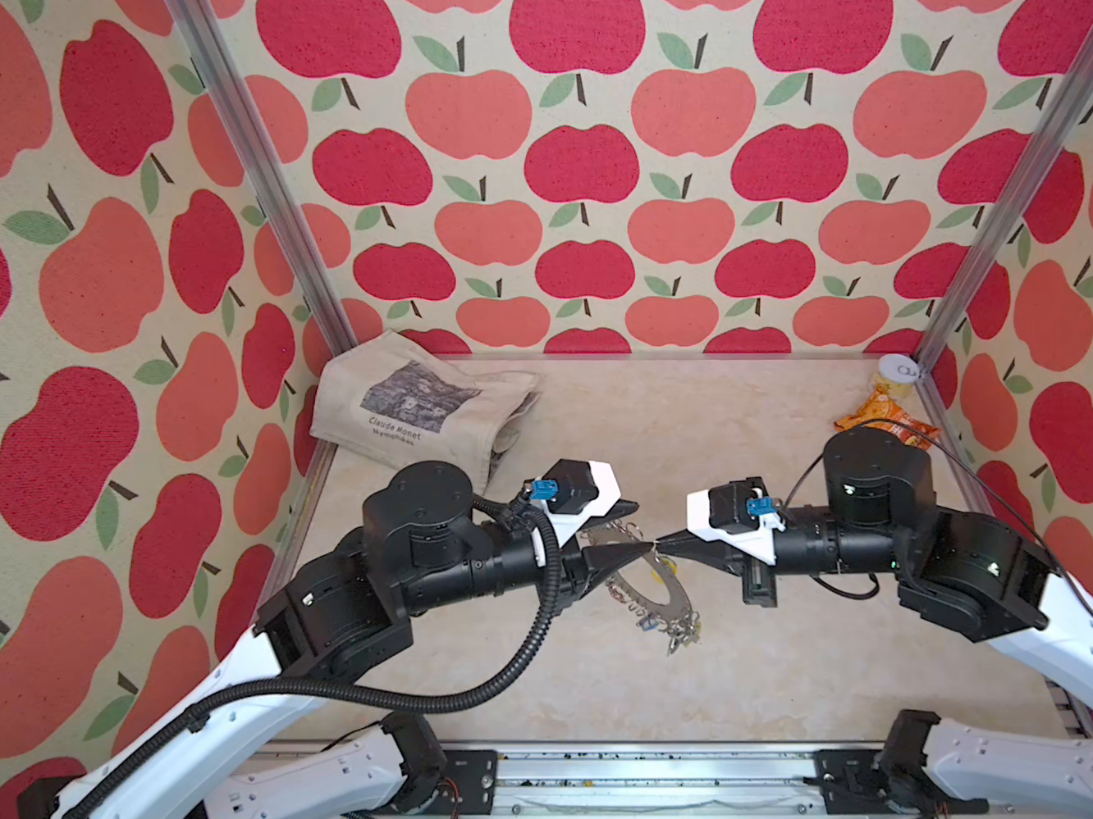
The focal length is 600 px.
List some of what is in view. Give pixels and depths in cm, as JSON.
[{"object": "small yellow white can", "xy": [896, 370], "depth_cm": 113.7}, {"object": "aluminium base rail", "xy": [706, 810], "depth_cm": 73.6}]
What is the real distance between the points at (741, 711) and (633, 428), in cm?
51.0
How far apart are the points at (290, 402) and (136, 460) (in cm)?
36.6
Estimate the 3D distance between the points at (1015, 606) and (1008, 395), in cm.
73.7
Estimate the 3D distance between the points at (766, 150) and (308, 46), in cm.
69.5
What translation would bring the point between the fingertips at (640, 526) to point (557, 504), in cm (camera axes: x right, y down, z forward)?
-6.5, -3.7, -11.5
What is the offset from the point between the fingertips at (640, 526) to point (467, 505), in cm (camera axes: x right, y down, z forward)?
-12.4, -4.0, -13.4
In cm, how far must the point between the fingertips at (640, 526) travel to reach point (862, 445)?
19.9
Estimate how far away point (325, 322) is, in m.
1.184
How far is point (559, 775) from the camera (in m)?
0.772
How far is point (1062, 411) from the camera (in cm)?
92.2
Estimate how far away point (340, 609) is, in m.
0.410
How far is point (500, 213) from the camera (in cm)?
104.2
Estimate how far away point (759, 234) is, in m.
1.082
